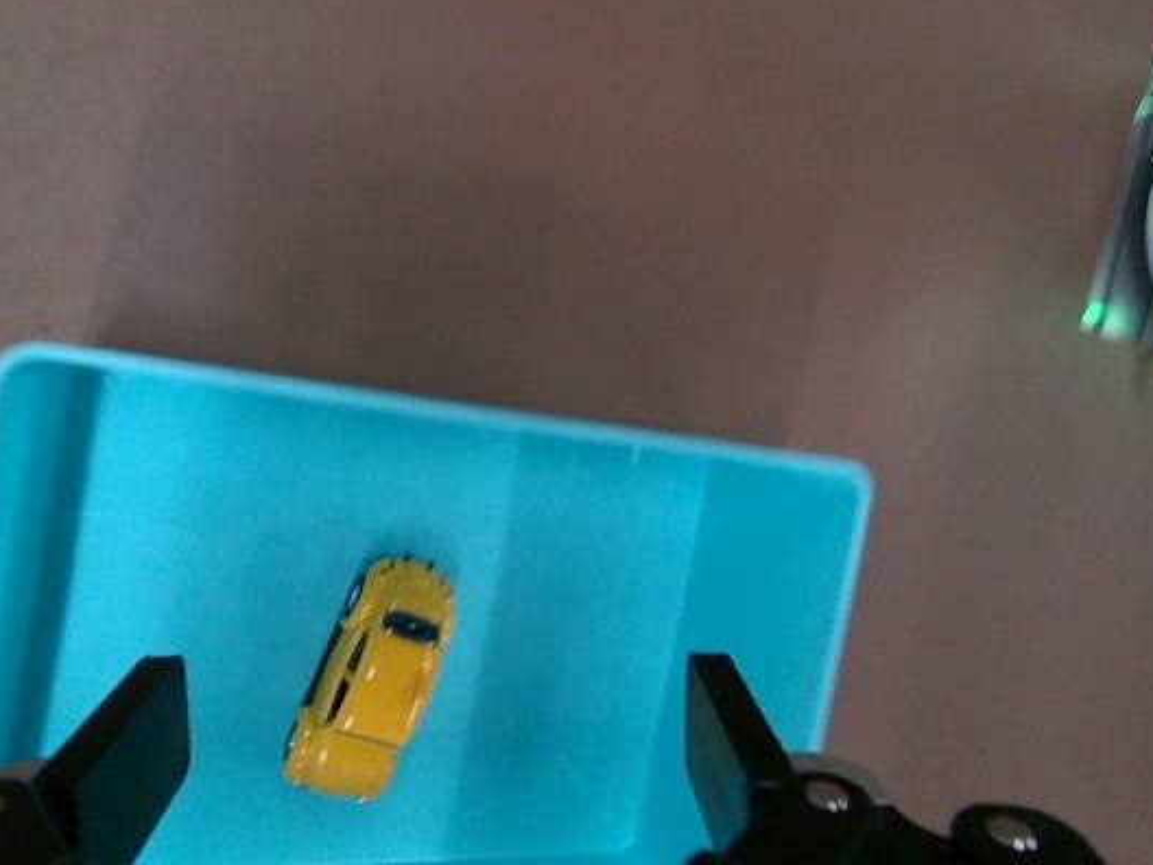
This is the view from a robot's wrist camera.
If you were aiming the camera, would you swing it left or right to put the turquoise bin near [162, 505] dead centre?
A. right B. left
B. left
Is the turquoise bin near [162, 505] neither right of the centre nor in the exact middle of the photo?
A. no B. yes
B. yes
Does the yellow beetle car lie within pixel columns 0 to width / 2?
A. yes B. no
A. yes
